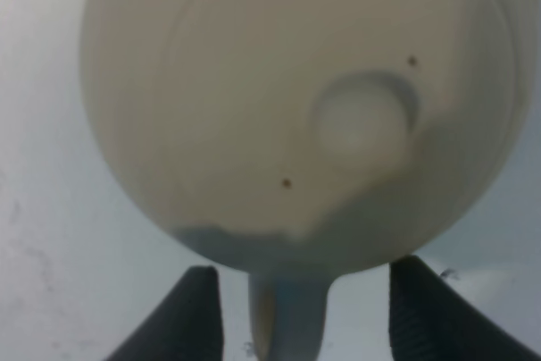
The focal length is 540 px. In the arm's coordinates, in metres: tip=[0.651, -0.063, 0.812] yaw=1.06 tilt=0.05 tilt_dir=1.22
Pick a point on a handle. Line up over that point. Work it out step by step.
Handle: pixel (275, 323)
Spot straight below the gripper: (273, 183)
Offset right in the picture ≈ -0.004 m
Offset up in the picture ≈ -0.003 m
Picture right, in the arm's axes = (cos(yaw), sin(yaw)) = (cos(1.06), sin(1.06)) = (0.489, 0.872)
Picture up, in the arm's axes = (-sin(yaw), cos(yaw)) = (-0.872, 0.489)
Move = offset right · picture right + offset up · picture up = -0.004 · (0.489, 0.872) + (-0.003) · (-0.872, 0.489) = (0.001, -0.005) m
Goal = tip + move = (0.651, -0.063) + (0.001, -0.005) = (0.652, -0.068) m
Length of the move = √(0.001² + (-0.005)²) = 0.005 m
Lined up already (within 0.02 m)? 0.005 < 0.02, so yes
